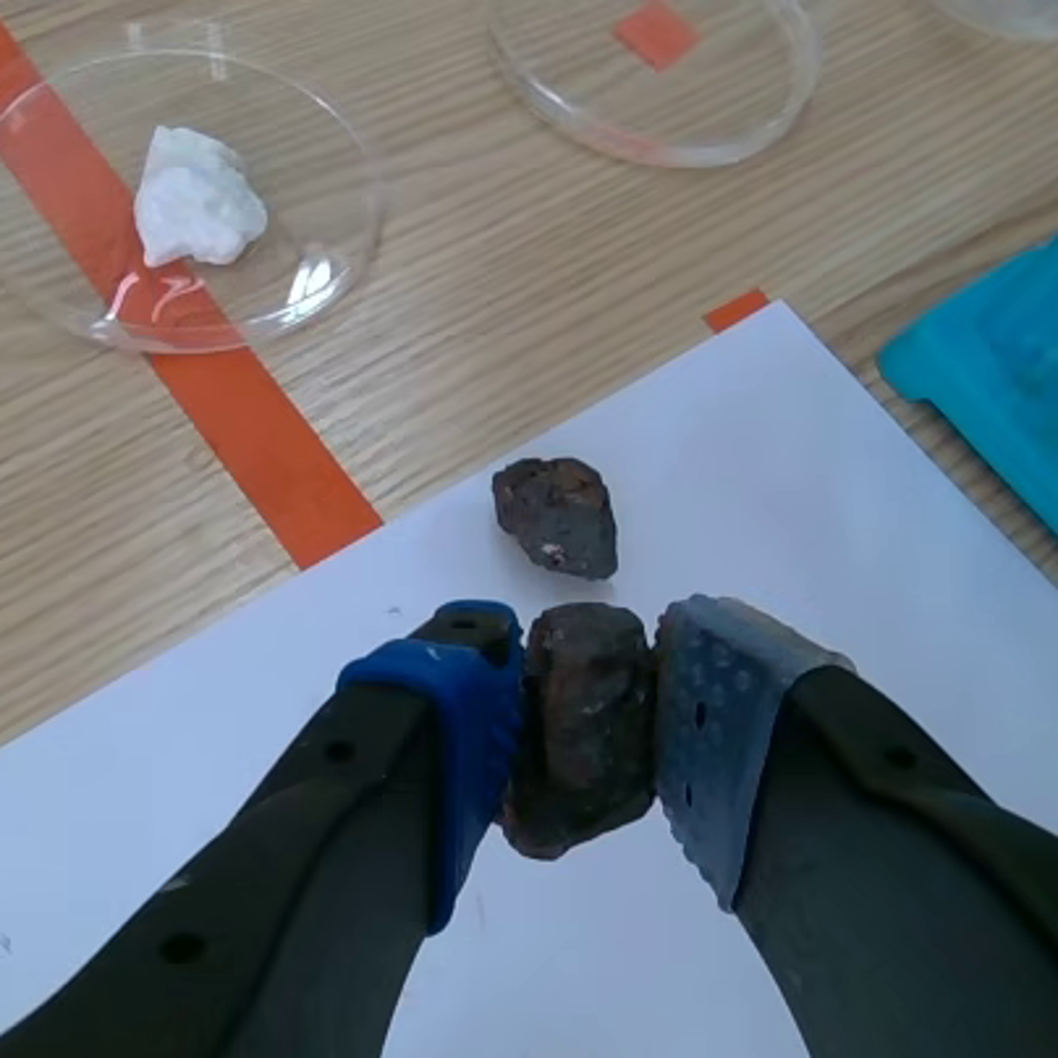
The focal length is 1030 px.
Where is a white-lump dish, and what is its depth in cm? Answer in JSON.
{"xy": [281, 263], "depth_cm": 23.2}
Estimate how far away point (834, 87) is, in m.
0.289
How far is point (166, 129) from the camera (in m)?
0.225
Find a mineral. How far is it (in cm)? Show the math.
Location: (585, 766)
Edge pixels: (577, 845), (584, 604)
Size in pixels = sqrt((584 - 577)^2 + (845 - 604)^2) = 241 px
Physical size: about 3.5 cm
Depth = focal length * physical size / size in pixels = 1030 * 3.5 / 241 = 15.0 cm
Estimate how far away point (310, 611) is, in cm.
20.0
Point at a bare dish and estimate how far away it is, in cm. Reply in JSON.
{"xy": [658, 53], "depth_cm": 28.1}
